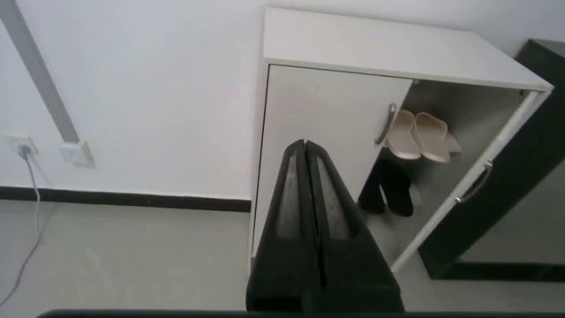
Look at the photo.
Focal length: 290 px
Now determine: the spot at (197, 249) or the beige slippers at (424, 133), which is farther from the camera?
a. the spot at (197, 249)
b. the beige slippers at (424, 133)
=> a.
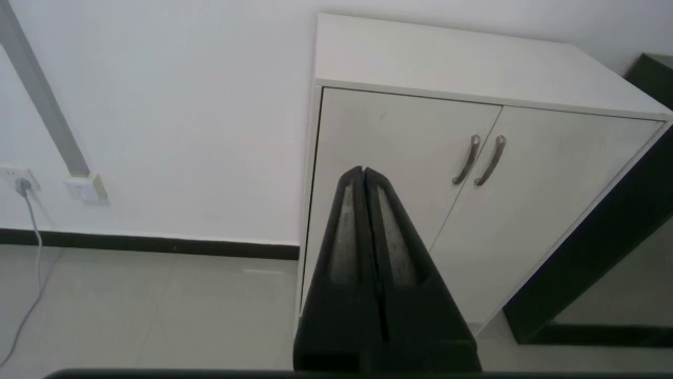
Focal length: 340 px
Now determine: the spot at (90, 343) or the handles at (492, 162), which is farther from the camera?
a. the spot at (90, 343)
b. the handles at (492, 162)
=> a.
